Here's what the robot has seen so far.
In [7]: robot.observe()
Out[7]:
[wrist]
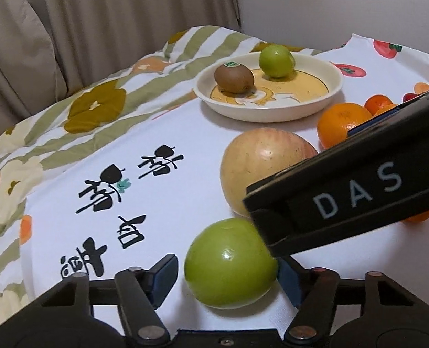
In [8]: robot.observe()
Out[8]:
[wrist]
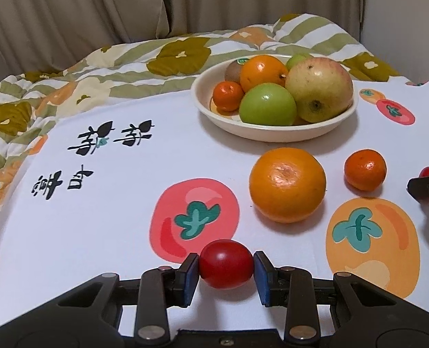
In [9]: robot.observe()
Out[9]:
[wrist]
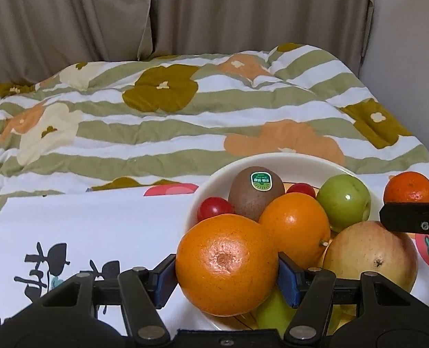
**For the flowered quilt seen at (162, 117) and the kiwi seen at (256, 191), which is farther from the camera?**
the flowered quilt

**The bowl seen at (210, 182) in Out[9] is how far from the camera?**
roughly 22.9 centimetres

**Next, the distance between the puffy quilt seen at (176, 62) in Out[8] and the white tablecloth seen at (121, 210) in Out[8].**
roughly 79.0 centimetres

